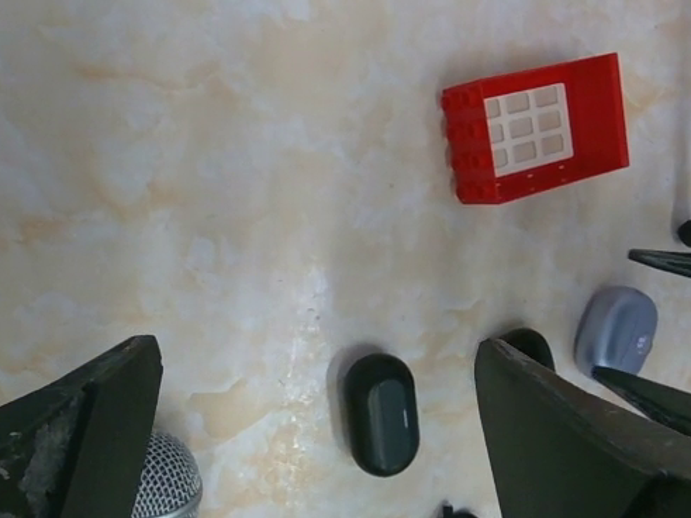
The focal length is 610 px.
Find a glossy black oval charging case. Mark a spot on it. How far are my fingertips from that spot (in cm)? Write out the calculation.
Where the fingertips would meet: at (312, 355), depth ≈ 14.9 cm
Glossy black oval charging case: at (379, 382), depth ≈ 31.2 cm
Ahead = object depth - fingertip depth = 31.2 - 14.9 = 16.3 cm
Right of the fingertips ≈ 3.4 cm
Down from the fingertips ≈ 3.5 cm
Distance = sqrt(ahead^2 + right^2 + down^2) = sqrt(16.3^2 + 3.4^2 + 3.5^2) = 17.0 cm
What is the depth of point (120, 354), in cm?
12.6
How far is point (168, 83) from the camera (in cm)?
27.6
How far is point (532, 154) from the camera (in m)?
0.358
